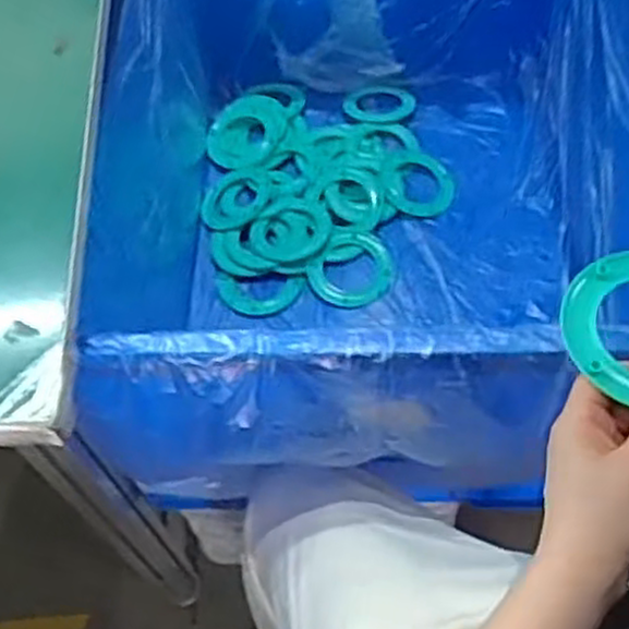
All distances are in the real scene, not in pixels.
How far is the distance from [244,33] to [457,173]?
36.4 cm

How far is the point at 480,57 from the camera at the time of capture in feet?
3.995

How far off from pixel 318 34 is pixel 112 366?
2.474ft

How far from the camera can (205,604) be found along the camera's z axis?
1161 mm

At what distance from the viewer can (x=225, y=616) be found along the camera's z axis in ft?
3.799

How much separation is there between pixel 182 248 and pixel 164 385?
476 millimetres

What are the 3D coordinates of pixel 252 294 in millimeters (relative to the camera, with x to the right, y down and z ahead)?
(-79, -26, 1053)

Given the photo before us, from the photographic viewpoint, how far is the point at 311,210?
110.9 centimetres

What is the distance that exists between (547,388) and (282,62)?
791 millimetres

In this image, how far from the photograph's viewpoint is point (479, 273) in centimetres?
106.8

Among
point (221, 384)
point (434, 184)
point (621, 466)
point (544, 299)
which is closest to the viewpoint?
point (621, 466)

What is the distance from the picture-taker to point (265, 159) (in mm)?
1182

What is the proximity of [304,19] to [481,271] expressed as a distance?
17.54 inches

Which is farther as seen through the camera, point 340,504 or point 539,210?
point 539,210

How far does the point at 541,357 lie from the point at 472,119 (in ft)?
2.367

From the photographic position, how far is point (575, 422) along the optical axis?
1.446 feet

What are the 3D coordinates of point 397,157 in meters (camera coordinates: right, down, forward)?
(0.118, -0.223, 1.158)

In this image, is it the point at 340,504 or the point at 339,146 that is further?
the point at 339,146

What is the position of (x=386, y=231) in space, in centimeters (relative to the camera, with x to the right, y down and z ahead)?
(9.6, -11.1, 109.6)

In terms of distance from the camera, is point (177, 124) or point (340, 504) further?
point (177, 124)

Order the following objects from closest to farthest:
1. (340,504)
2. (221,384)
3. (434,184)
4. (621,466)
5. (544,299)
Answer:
(621,466) < (221,384) < (340,504) < (544,299) < (434,184)

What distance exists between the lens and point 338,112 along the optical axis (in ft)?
3.997

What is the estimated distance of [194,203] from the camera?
3.675ft
